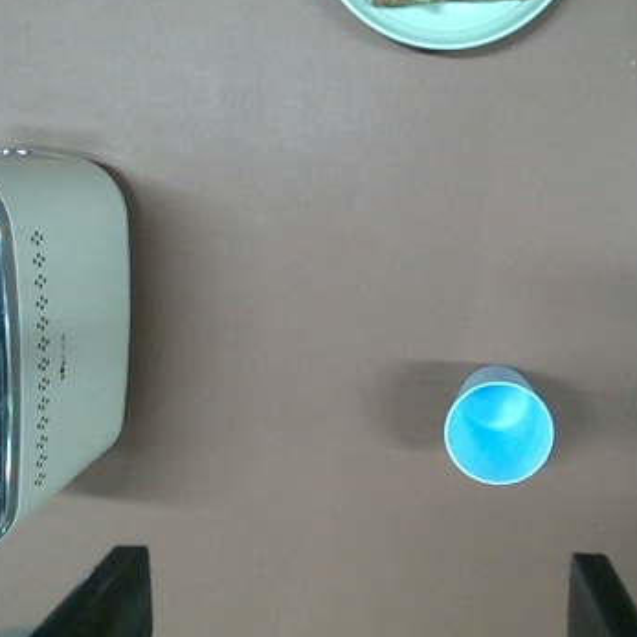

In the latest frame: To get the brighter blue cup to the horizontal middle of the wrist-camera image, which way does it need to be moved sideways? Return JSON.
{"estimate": "left"}

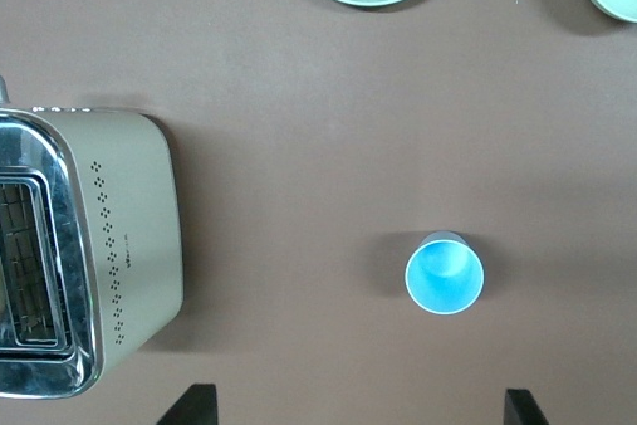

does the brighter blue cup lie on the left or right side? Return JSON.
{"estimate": "right"}

